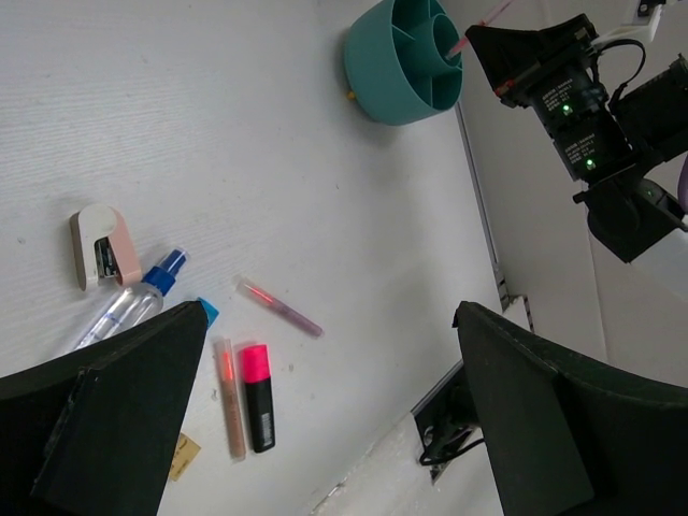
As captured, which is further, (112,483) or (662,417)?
(112,483)

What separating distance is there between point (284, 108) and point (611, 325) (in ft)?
2.296

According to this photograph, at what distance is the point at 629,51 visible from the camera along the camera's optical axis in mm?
609

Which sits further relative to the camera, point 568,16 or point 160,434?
point 568,16

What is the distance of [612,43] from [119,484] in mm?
483

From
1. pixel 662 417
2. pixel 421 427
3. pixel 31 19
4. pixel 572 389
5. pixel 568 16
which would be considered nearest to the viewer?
pixel 662 417

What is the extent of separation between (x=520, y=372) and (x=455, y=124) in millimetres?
691

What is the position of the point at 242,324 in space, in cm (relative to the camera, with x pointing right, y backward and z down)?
(-10.4, -41.9, 6.0)

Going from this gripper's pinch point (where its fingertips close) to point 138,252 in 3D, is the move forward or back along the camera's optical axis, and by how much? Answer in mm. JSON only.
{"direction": "forward", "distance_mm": 205}

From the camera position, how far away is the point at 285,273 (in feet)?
1.500

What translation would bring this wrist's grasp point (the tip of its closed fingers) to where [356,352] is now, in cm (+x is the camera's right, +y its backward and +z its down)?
(1.7, -37.6, 9.3)

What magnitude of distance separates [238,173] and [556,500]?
398mm

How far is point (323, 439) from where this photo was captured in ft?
1.579

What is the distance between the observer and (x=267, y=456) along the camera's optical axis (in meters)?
0.429

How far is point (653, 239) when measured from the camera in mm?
385

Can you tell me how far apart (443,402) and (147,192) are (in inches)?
19.86

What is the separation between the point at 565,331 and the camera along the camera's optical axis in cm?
83.0

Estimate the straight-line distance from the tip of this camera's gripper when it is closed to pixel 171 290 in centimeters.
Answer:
26.8

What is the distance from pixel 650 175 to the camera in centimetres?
64.8

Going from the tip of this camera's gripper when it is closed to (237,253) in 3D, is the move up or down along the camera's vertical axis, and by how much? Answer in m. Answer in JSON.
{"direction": "up", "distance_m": 0.027}

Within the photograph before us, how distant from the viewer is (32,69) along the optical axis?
12.19 inches

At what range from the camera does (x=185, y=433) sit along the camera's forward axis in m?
0.373

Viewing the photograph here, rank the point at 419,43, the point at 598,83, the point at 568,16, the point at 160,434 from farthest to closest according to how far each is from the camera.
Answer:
the point at 568,16
the point at 419,43
the point at 598,83
the point at 160,434

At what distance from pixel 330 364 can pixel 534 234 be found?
1.681ft

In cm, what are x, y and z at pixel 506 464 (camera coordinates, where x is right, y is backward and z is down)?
(4.1, -10.7, 5.1)

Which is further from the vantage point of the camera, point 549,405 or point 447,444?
point 447,444

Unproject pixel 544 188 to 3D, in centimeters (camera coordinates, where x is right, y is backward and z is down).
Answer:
(35.6, -75.5, -13.6)
